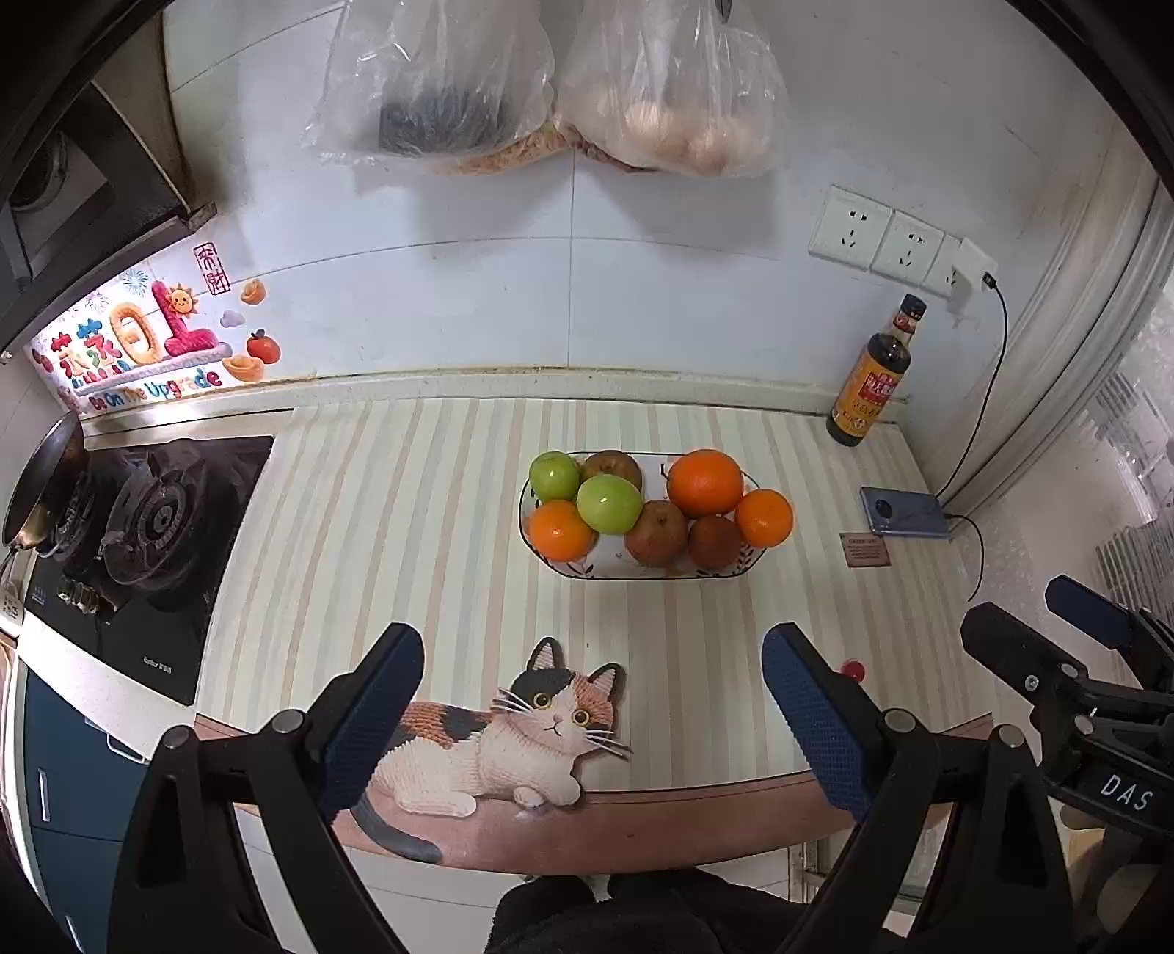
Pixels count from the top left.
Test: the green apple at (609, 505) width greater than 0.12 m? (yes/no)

No.

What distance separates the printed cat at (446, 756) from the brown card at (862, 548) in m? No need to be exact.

0.53 m.

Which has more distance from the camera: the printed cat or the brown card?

The brown card.

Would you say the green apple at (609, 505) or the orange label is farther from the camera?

The orange label.

